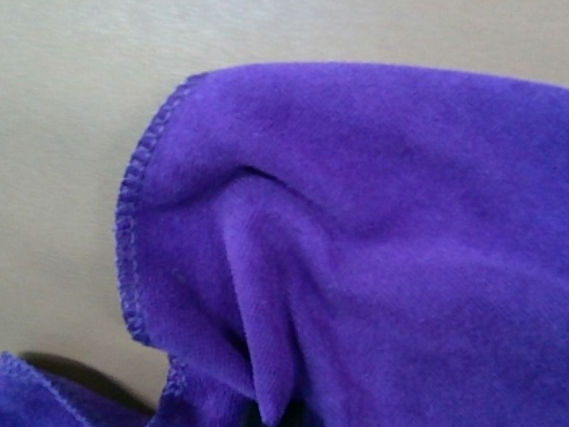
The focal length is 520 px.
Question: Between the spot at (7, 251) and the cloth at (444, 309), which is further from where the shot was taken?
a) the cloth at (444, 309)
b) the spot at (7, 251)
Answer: b

